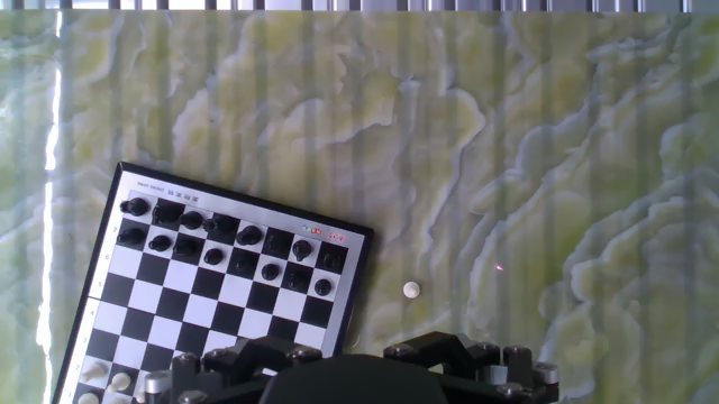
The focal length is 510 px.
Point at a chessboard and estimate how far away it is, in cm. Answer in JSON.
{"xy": [223, 267], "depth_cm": 40.3}
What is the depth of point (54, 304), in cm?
41.6
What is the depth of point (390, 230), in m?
0.42
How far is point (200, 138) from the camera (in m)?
0.42
